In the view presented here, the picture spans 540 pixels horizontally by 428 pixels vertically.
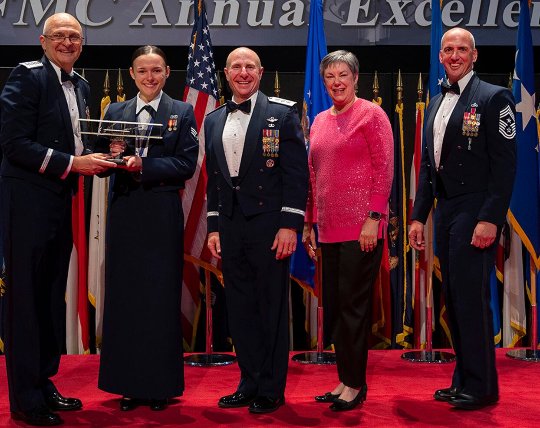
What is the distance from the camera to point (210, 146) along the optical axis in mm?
3197

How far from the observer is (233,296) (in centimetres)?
313

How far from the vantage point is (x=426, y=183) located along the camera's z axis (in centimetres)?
340

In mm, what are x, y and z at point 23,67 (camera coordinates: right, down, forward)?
(-1035, -615, 2946)

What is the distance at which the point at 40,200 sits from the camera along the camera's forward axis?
293cm

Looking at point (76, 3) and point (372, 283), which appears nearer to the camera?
point (372, 283)

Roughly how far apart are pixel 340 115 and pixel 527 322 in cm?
263

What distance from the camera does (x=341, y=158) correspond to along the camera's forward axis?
3.07 meters

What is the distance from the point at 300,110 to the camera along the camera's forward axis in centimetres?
492

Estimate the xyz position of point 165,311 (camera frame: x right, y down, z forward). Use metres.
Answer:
(-0.45, 0.42, 3.03)

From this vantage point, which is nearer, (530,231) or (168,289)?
(168,289)

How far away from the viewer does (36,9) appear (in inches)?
198

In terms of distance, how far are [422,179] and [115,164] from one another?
1.47 m

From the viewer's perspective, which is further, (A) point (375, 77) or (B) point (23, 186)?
(A) point (375, 77)

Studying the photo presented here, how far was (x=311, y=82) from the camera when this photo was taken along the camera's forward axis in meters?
4.52

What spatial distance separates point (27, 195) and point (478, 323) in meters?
2.01

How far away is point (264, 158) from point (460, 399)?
4.48ft

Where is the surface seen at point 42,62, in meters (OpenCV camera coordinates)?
(-0.98, -0.66, 3.03)

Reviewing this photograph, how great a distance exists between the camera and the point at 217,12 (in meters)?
5.12

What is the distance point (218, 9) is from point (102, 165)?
259cm

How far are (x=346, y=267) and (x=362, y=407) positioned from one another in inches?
25.1
